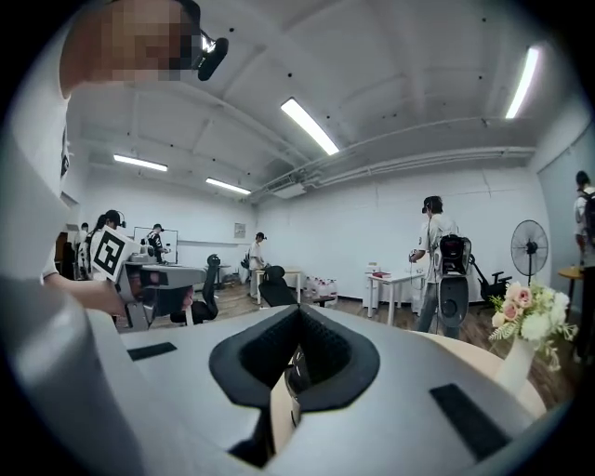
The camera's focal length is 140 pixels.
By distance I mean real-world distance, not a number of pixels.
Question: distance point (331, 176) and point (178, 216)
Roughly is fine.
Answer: 14 feet

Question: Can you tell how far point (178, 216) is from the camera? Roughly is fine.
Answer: 11 feet

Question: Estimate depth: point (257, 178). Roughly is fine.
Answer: 14 feet

